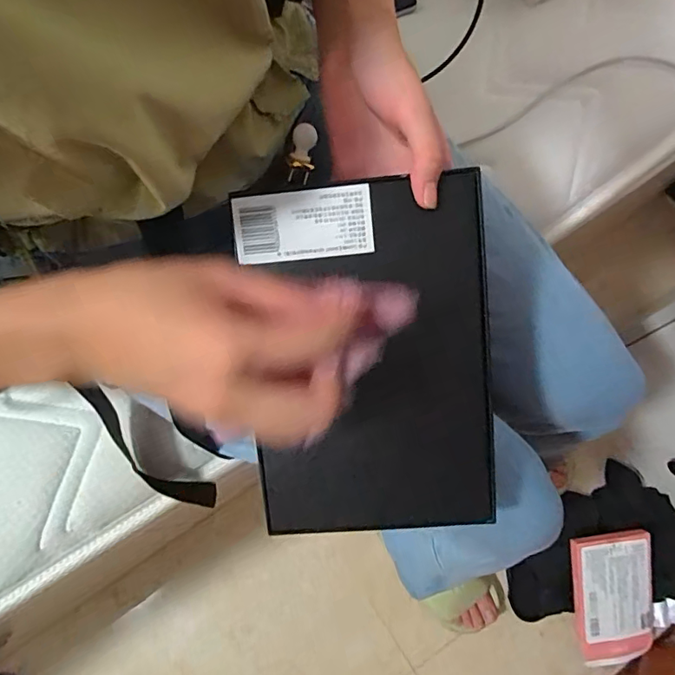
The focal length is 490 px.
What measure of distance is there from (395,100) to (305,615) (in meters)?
0.80

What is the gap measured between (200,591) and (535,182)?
78.9 centimetres

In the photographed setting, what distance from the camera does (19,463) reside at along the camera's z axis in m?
0.44

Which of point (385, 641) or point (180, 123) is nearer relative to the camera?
point (180, 123)

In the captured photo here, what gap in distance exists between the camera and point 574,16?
560 millimetres

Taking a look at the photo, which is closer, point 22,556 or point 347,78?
point 347,78

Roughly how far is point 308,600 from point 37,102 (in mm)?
835

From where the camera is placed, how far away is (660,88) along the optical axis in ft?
1.72

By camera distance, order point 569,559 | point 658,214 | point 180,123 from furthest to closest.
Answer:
point 658,214 > point 569,559 > point 180,123

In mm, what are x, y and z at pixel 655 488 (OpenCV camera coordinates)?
(541, 256, 836)

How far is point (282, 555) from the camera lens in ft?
2.78

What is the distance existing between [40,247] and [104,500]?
23.8 centimetres

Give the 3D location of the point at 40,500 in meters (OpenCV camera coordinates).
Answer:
(-0.261, 0.143, 0.432)

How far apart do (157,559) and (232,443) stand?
59.1 cm

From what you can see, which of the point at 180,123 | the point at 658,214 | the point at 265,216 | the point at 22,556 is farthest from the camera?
the point at 658,214

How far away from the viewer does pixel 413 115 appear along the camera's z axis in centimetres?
28.6

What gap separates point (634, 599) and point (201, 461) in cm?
70.5

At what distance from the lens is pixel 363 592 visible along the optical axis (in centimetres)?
82.8

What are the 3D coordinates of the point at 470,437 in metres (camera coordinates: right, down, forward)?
(0.088, 0.066, 0.324)

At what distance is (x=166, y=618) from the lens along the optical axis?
815 millimetres

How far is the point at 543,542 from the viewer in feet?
1.24

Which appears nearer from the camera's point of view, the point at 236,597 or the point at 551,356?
the point at 551,356

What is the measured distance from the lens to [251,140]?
324 millimetres
